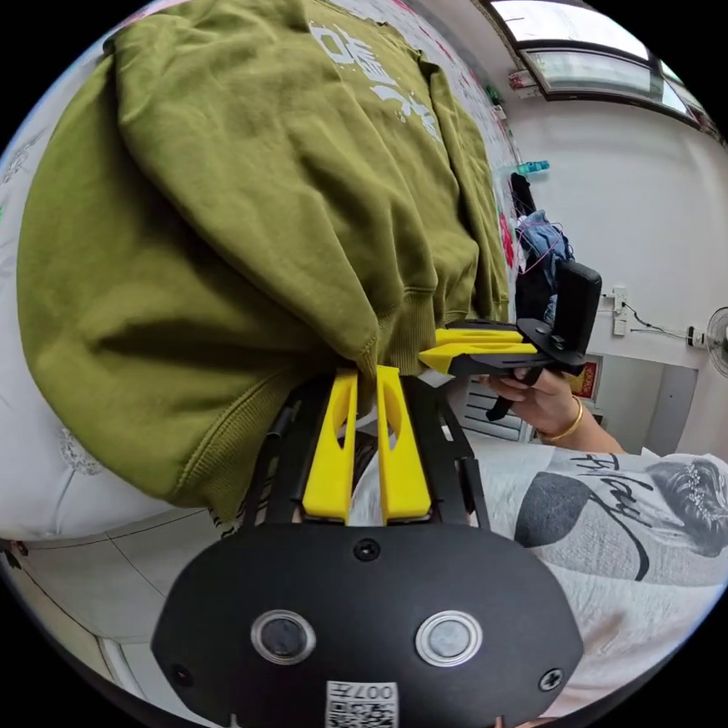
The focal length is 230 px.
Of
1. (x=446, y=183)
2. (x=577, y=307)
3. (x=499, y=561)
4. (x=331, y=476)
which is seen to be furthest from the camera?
(x=446, y=183)

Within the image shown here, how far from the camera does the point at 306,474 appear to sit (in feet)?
0.228

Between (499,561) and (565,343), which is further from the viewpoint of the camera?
(565,343)

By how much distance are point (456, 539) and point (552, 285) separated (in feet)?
3.872

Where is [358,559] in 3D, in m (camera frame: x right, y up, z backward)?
(-0.002, -0.045, -0.043)

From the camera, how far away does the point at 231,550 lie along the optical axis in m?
0.042

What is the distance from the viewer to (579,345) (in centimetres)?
17.0

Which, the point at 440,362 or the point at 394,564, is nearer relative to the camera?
the point at 394,564

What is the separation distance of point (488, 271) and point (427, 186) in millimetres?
170

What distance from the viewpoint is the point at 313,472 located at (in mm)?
70

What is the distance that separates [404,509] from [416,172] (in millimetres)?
321

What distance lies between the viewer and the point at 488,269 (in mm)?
334

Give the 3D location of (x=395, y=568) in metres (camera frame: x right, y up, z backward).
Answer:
(0.007, -0.046, -0.041)

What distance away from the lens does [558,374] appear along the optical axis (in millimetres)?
178

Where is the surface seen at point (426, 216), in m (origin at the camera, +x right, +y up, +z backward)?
(0.072, 0.173, -0.237)

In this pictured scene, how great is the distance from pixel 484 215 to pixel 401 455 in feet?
1.642

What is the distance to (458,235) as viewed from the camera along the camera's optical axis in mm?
291

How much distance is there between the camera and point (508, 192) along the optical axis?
0.747 m

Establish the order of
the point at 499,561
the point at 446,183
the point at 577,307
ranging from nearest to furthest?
the point at 499,561
the point at 577,307
the point at 446,183

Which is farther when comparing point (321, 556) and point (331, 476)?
point (331, 476)

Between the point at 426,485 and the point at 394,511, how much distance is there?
0.55 inches

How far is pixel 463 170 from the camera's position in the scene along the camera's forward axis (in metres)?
0.292

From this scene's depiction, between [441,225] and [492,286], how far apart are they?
16.9cm
